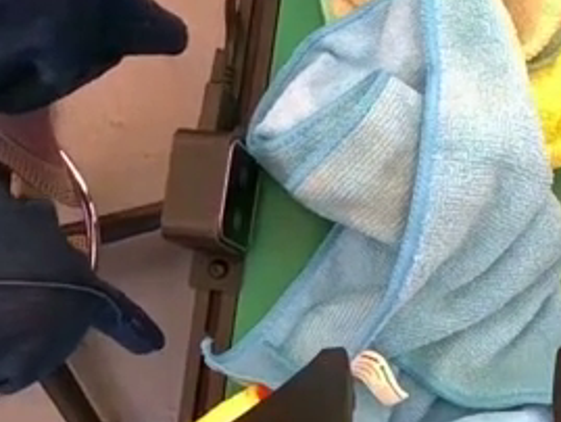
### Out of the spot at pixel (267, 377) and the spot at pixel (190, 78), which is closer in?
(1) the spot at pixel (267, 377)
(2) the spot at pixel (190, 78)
(1) the spot at pixel (267, 377)

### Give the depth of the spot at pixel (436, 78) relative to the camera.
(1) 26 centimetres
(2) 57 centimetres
(1) 26 centimetres

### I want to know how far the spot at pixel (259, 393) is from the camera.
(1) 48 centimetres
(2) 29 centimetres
(2) 29 centimetres

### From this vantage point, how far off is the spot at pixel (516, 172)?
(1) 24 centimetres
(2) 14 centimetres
(1) 24 centimetres

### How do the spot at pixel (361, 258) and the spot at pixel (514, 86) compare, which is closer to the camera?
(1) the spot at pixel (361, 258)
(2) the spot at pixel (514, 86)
(2) the spot at pixel (514, 86)

